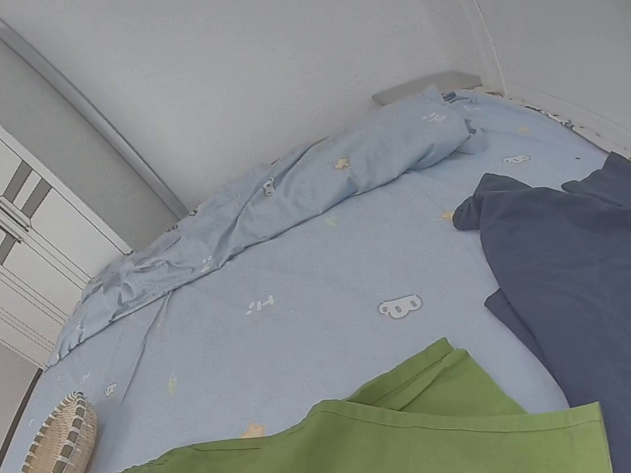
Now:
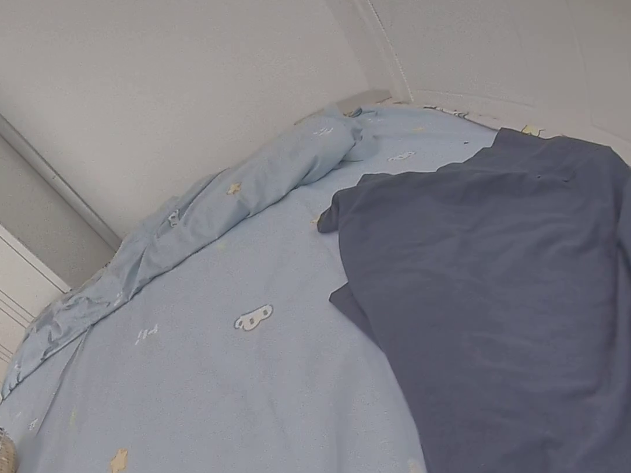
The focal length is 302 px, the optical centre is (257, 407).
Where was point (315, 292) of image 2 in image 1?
[466, 292]
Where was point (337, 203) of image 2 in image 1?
[478, 204]
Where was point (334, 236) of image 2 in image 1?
[474, 236]
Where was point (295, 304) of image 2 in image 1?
[446, 300]
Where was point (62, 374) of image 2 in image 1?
[144, 339]
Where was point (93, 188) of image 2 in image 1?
[155, 148]
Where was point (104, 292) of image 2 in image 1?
[186, 257]
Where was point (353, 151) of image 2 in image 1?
[467, 143]
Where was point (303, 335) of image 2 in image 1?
[463, 335]
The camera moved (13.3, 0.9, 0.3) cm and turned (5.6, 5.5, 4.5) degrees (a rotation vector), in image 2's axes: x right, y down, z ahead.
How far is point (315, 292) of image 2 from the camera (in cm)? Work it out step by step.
Match in image 1: (466, 292)
Lens distortion: too large to triangulate
Depth ≈ 31.7 cm
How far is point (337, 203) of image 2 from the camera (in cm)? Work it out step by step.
Match in image 1: (478, 204)
Lens distortion: too large to triangulate
Depth ≈ 34.0 cm
